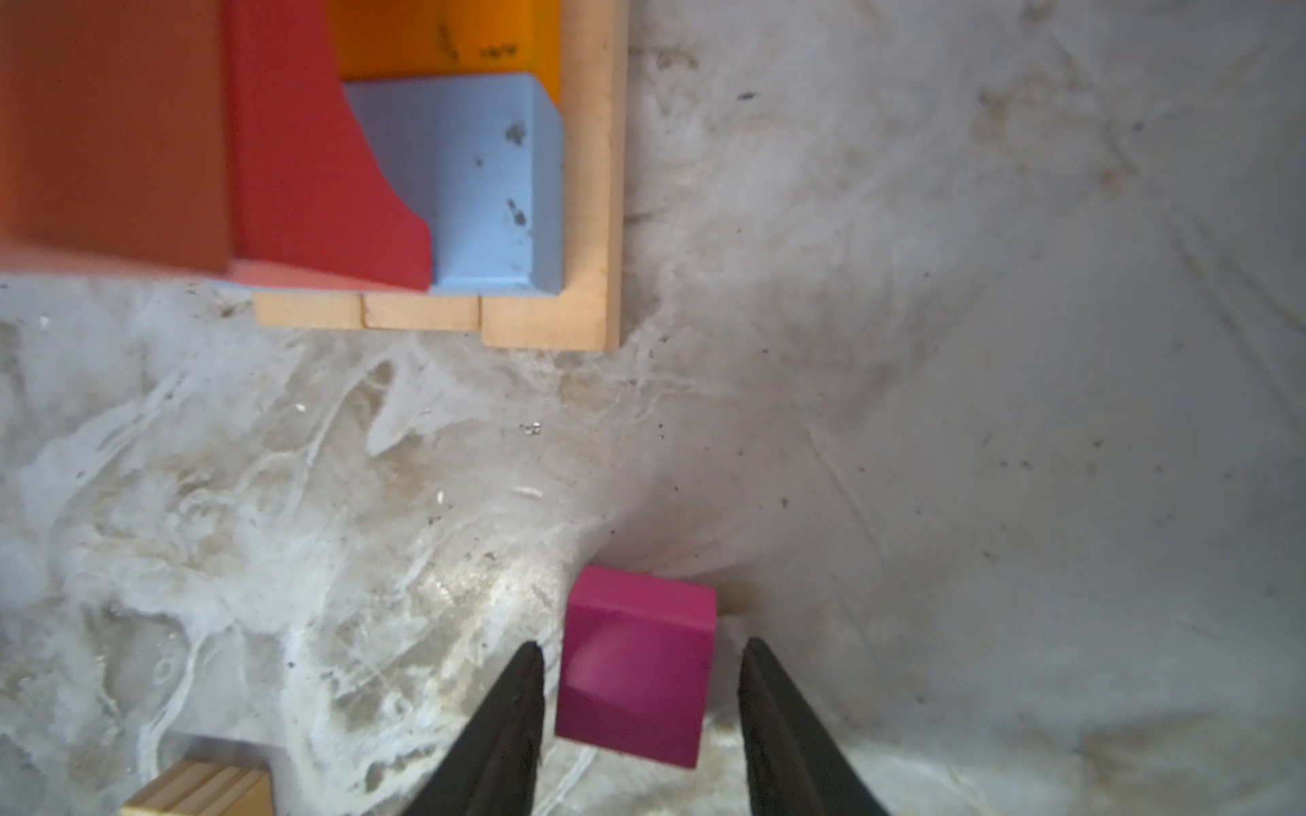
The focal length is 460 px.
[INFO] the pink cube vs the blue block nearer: The blue block.
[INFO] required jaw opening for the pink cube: 1 inch.
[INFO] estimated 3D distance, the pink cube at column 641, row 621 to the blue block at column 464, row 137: 3 inches.
